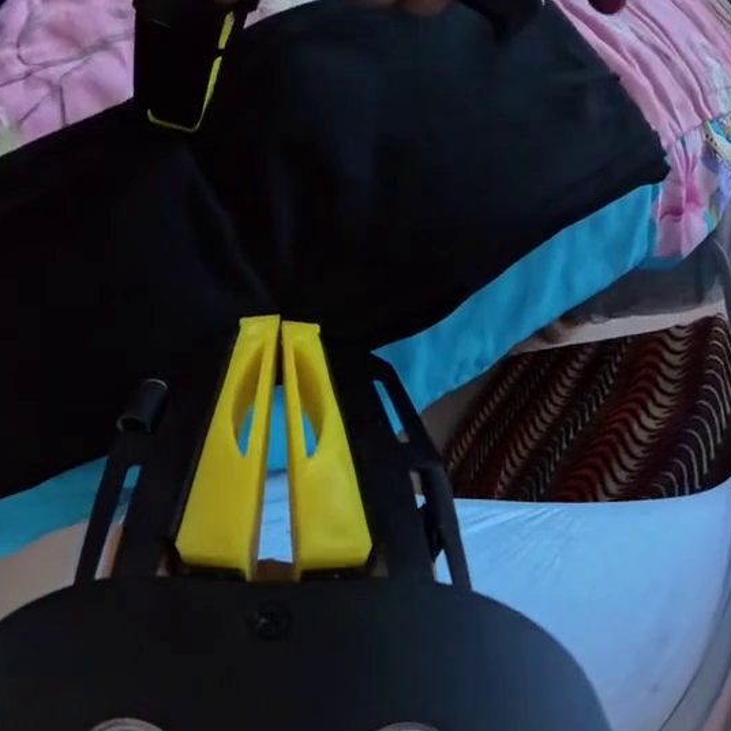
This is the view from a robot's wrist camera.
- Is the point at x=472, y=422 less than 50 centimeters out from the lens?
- No
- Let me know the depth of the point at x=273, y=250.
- That's 15.8 centimeters.
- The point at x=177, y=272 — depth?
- It's roughly 15.4 centimeters from the lens.
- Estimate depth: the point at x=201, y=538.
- About 6.2 centimeters from the camera.
